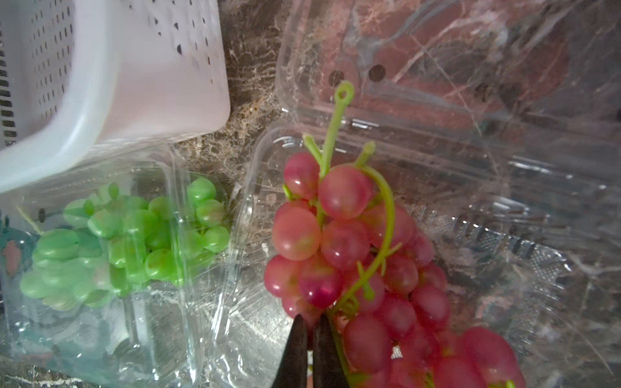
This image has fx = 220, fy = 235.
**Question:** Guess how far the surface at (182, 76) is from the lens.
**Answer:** Roughly 10.6 centimeters

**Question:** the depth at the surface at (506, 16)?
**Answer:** Roughly 11.0 centimeters

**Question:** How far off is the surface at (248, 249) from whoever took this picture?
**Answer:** Roughly 17.2 centimeters

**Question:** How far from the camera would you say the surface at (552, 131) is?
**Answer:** Roughly 10.7 centimeters

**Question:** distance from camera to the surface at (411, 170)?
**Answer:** Roughly 12.9 centimeters

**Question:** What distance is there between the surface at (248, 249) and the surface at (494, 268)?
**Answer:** Roughly 15.8 centimeters

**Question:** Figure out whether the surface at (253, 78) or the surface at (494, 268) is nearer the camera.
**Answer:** The surface at (494, 268)

